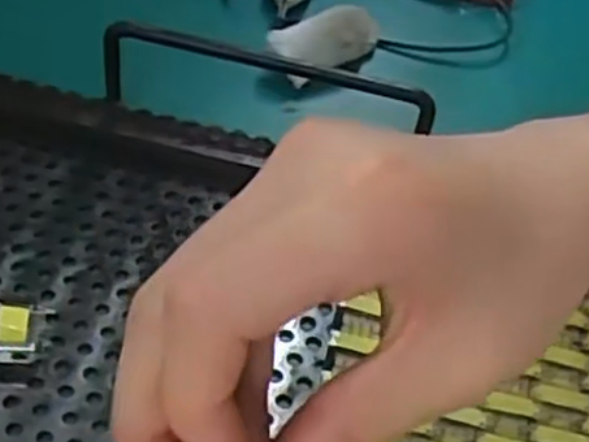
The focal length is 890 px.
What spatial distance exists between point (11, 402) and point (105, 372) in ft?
0.10

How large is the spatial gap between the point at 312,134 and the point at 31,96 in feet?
0.67

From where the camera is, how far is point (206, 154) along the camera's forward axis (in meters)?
0.36

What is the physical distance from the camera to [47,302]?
1.032 feet

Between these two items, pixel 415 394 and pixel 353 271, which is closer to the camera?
pixel 353 271

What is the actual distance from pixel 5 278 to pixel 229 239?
166 mm

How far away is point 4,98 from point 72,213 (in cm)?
6.2

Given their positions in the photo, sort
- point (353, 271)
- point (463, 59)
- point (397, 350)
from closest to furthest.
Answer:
point (353, 271), point (397, 350), point (463, 59)

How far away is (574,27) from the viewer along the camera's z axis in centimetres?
72.3

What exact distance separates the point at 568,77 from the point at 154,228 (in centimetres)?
52.7

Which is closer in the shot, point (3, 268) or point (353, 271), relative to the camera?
point (353, 271)

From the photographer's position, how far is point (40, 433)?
0.28m

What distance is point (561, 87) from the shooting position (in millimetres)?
773

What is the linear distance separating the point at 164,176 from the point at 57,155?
0.04 meters

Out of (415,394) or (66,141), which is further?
(66,141)

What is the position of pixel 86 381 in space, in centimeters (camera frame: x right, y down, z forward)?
(-6.9, 5.4, 29.4)

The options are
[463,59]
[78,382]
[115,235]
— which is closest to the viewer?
[78,382]

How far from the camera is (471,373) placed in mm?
204

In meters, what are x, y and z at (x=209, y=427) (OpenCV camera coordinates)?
(-0.017, 0.042, 0.179)

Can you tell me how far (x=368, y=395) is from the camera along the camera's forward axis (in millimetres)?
201

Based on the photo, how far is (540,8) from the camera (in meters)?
0.70

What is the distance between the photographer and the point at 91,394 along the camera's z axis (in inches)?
11.46

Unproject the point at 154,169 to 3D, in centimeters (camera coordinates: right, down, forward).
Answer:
(-5.7, -2.1, 35.9)
